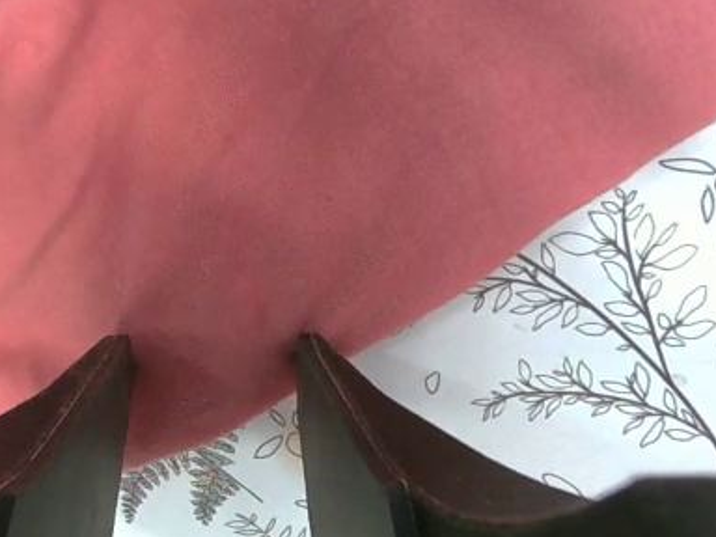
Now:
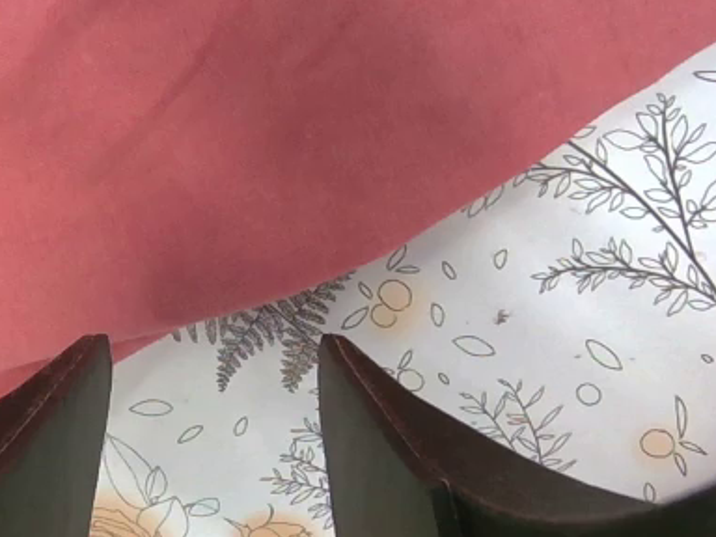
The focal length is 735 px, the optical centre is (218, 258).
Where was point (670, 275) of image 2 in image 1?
[641, 400]
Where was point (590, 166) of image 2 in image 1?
[534, 276]
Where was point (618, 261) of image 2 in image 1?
[575, 385]
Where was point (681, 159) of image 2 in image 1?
[648, 265]
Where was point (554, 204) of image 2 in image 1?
[493, 319]
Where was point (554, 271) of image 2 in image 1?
[499, 396]
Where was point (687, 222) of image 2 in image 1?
[659, 340]
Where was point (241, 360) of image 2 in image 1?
[146, 491]
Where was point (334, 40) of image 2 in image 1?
[207, 139]
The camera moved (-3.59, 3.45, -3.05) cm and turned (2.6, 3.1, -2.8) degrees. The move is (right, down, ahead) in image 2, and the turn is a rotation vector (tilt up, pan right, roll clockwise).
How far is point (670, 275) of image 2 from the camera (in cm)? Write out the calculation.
In image 1: (641, 400)
Lens distortion: small
With the camera's turn undone = (641, 400) rotated by (-2.6, -3.1, 2.8) degrees = (586, 450)
Parallax in y = 450 − 275 = 175 px
Pixels from centre = 450 − 258 = 192 px
Depth = (focal length × move down − pixels from centre × move ahead) / parallax = (735 × 3.45 − 192 × (-3.05)) / 175 = (2535.75 − (-585.6)) / 175 = 3121.35 / 175 = 17.8 cm
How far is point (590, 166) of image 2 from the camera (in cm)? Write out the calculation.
In image 1: (534, 276)
Lens distortion: small
With the camera's turn undone = (534, 276) rotated by (-2.6, -3.1, 2.8) degrees = (487, 323)
Parallax in y = 323 − 166 = 157 px
Pixels from centre = 323 − 258 = 65 px
Depth = (focal length × move down − pixels from centre × move ahead) / parallax = (735 × 3.45 − 65 × (-3.05)) / 157 = (2535.75 − (-198.25)) / 157 = 2734 / 157 = 17.4 cm
